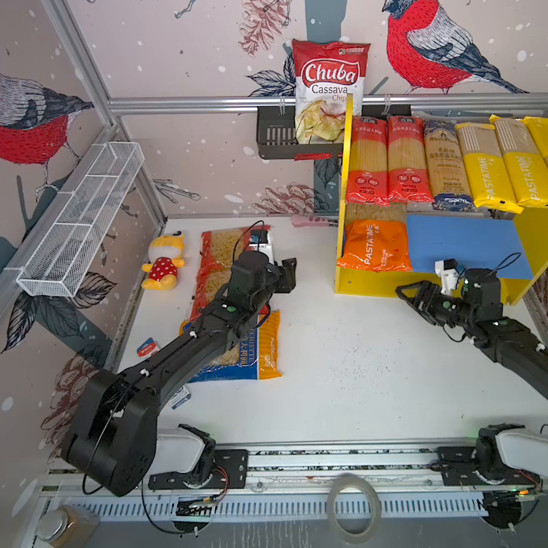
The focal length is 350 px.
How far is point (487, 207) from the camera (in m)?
0.668
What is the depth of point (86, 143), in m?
0.917
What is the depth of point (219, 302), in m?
0.654
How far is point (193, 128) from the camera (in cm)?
102.7
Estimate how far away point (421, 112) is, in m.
0.998
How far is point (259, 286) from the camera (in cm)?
66.4
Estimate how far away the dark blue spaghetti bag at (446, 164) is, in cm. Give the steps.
Actual span ≈ 8.5 cm
Opposite edges: (427, 168), (466, 161)
Apparent span = √((466 - 427)² + (168 - 161)²) = 40 px
Distance from the camera = focal length × actual span / apparent span = 350 × 8.5 / 40 = 74.4 cm
